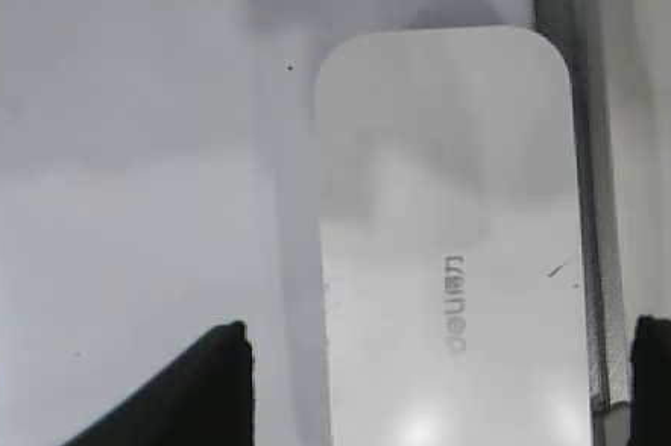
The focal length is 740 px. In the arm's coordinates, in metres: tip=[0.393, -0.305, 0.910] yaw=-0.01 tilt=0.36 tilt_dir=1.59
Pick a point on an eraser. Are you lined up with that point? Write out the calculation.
Eraser: pixel (451, 296)
Spot straight below the gripper: (436, 310)
Gap right in the image: about 0.004 m
Gap up in the image: about 0.004 m
Image right, in the arm's axes = (cos(yaw), sin(yaw)) = (cos(-0.01), sin(-0.01)) = (1.000, -0.010)
Image up, in the arm's axes = (-sin(yaw), cos(yaw)) = (0.010, 1.000)
Move = gap right * image right + gap up * image up = 0.004 * (1.000, -0.010) + 0.004 * (0.010, 1.000) = (0.004, 0.004) m
Goal = tip + move = (0.393, -0.305) + (0.004, 0.004) = (0.397, -0.301) m
Distance to move = sqrt(0.004^2 + 0.004^2) = 0.006 m
Lined up (within 0.02 m)? 0.006 < 0.02, so yes
